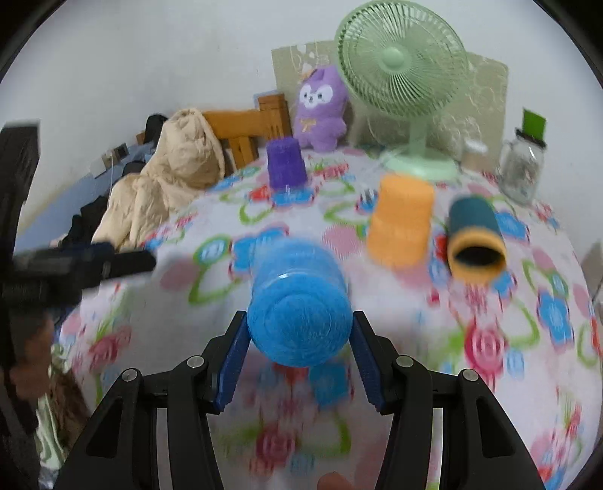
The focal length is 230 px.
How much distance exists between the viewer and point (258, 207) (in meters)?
0.345

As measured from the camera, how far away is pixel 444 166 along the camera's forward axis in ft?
1.178

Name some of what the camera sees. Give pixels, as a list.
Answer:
- flowered cloth (490,377)

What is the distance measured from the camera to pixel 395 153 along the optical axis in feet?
1.306

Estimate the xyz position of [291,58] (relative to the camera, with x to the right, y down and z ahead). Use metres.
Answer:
(-0.021, -0.526, 0.448)

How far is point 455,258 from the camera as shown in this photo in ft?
0.679

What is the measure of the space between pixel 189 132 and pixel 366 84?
585 millimetres

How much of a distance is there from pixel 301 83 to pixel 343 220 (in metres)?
0.463

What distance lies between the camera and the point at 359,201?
323 millimetres

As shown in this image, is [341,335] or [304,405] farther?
[304,405]

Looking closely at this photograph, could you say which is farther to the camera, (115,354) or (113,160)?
(113,160)

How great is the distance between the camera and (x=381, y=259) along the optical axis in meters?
0.220

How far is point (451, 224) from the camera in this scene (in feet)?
0.724

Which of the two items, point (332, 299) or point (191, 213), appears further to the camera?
point (191, 213)

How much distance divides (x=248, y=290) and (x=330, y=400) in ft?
0.432

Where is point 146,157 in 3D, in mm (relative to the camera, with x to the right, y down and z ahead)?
(-694, -450, 808)

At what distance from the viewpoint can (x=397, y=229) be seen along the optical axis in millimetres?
195

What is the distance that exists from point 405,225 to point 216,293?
197mm
